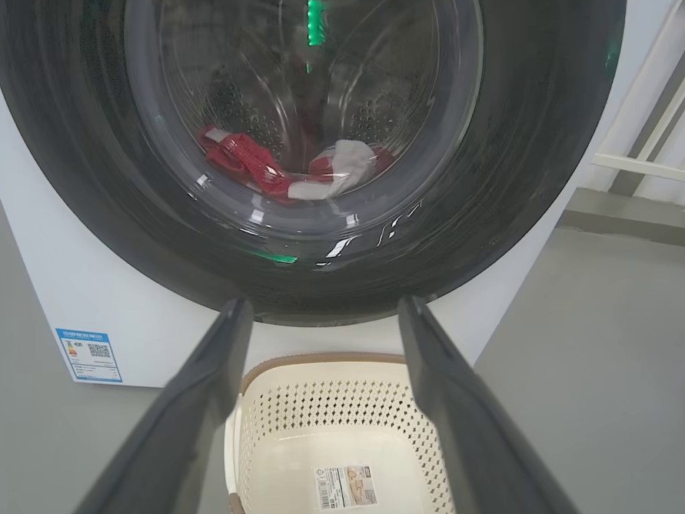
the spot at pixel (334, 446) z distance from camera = 0.545 meters
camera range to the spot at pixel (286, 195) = 0.446 meters
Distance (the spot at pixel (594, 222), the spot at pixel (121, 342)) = 1.513 meters
